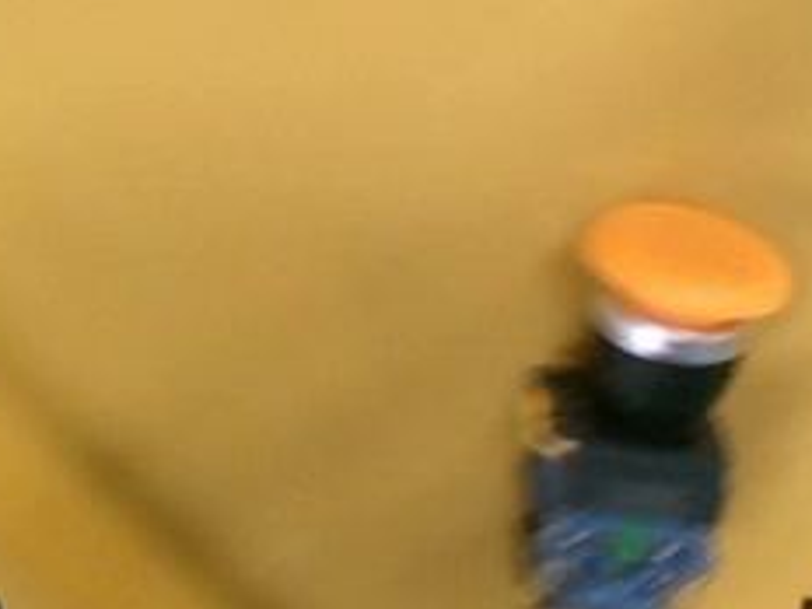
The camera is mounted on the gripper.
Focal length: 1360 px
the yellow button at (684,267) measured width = 3.8 centimetres.
